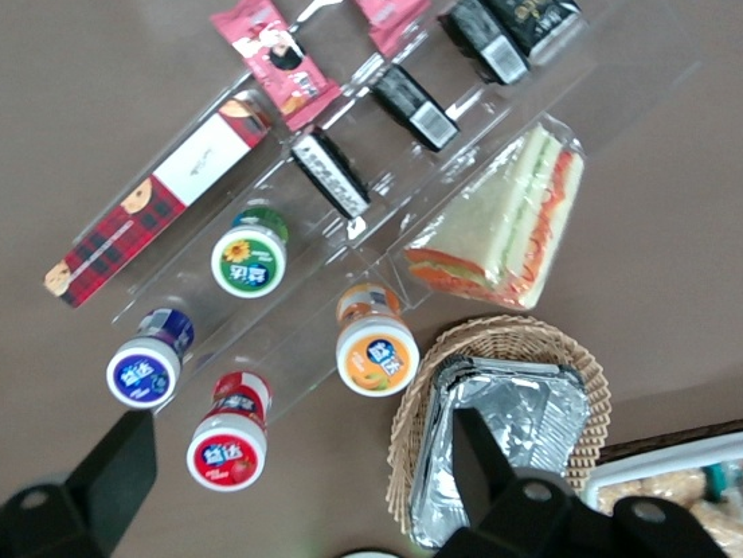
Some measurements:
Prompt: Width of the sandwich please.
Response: Approximately 8.3 cm.

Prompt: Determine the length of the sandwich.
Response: Approximately 14.0 cm.

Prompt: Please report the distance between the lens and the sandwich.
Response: Approximately 32.4 cm.

